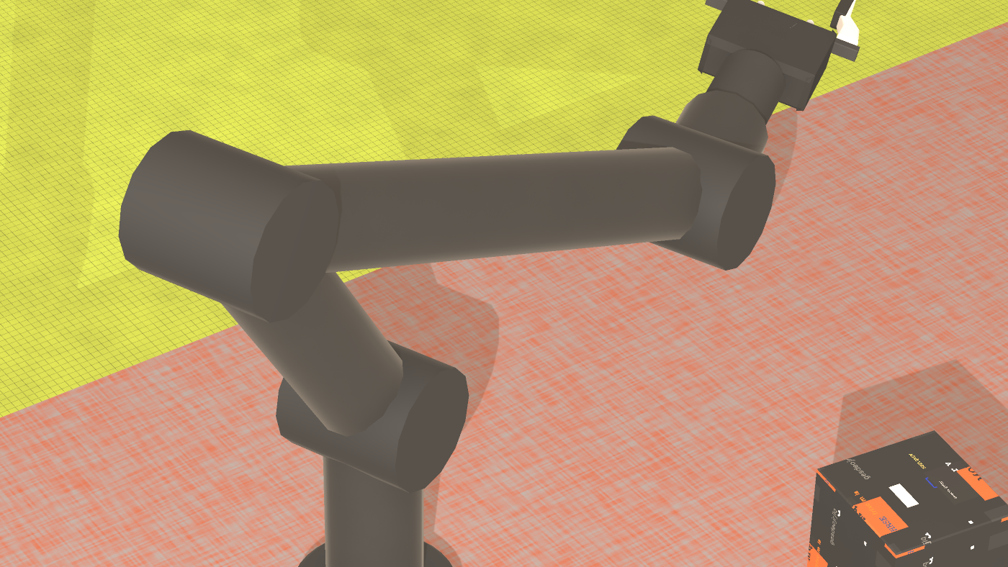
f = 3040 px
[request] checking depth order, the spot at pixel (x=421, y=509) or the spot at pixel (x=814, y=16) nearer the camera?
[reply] spot at pixel (x=421, y=509)
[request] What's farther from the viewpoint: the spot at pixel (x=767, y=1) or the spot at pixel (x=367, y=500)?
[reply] spot at pixel (x=767, y=1)
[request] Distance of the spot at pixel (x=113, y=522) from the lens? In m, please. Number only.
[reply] 1.82
